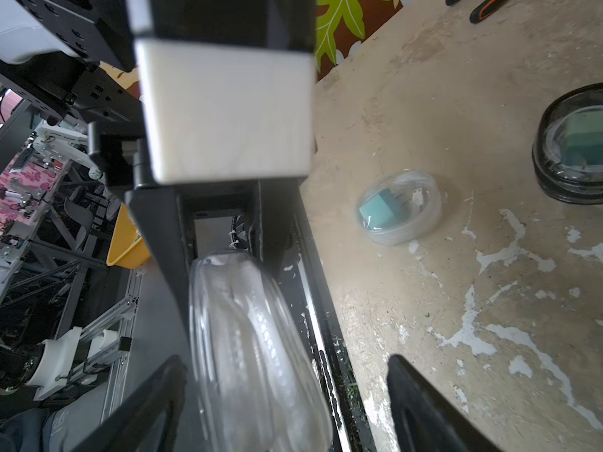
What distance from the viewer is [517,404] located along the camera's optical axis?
232mm

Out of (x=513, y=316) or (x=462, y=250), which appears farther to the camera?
(x=462, y=250)

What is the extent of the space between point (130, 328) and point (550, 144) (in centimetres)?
83.9

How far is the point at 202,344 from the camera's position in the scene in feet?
0.286

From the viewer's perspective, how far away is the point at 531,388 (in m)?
0.232

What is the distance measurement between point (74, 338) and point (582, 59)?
120.1 cm

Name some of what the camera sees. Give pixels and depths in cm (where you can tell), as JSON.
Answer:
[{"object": "counter", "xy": [472, 352], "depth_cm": 26.1}, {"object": "packed clear case", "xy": [399, 205]}, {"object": "clear oval case", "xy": [256, 364]}, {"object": "black-rimmed case", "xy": [593, 144]}]

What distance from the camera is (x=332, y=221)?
42.0 cm

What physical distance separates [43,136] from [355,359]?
140.9 centimetres

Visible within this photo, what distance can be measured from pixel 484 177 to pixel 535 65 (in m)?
0.155

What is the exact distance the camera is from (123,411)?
6.4 cm

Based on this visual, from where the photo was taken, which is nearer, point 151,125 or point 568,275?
point 151,125

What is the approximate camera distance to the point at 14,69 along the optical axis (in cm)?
24.7

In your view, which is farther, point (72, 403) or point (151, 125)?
point (72, 403)

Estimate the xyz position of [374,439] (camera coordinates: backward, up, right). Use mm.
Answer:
(-277, -212, 76)

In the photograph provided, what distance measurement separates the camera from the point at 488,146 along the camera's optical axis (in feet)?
1.091

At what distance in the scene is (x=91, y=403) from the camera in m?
0.612

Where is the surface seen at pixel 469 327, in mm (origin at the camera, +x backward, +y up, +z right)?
(-271, -96, 169)
